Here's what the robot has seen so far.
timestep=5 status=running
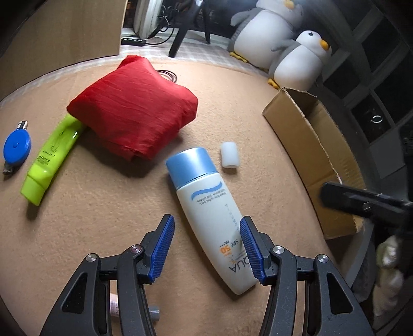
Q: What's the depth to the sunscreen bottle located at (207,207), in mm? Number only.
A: 123
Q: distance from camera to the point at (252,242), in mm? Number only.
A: 88
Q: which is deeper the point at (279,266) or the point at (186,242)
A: point at (186,242)
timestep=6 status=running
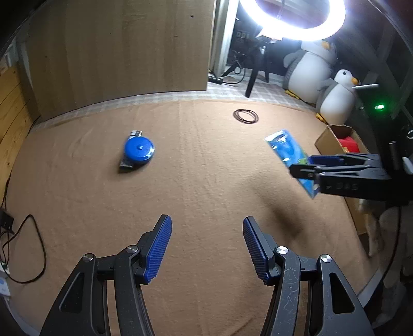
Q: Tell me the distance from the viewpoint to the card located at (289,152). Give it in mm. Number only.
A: 202
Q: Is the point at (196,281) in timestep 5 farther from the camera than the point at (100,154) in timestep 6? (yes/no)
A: no
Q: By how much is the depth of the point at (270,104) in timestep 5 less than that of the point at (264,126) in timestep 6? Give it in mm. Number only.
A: 93
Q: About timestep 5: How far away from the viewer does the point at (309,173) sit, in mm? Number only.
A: 204
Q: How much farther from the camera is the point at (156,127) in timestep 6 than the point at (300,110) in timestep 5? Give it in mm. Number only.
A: 100
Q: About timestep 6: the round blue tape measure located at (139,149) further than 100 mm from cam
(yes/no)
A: yes
